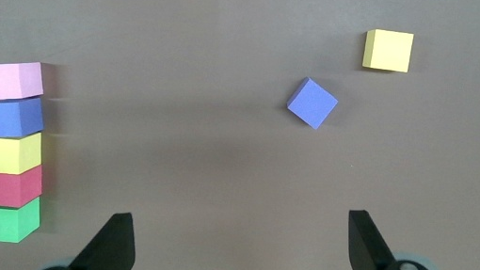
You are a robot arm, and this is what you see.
the purple block at pixel 311,103 distance along gripper axis:
0.430 metres
left or right the purple block at pixel 311,103:
Right
